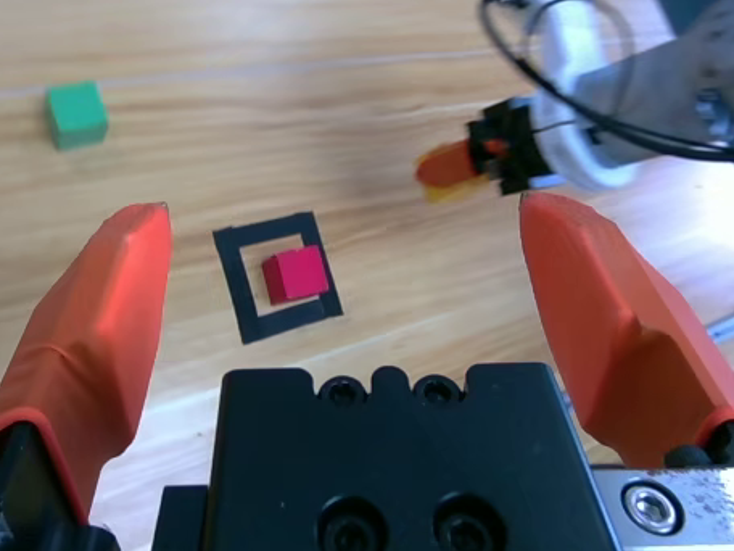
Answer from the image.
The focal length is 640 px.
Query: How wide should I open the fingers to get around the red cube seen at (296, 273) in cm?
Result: 5.2
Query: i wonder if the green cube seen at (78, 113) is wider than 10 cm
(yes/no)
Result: no
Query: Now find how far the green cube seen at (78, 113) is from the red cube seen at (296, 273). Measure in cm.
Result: 22.3
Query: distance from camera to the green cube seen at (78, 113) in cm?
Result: 50.9
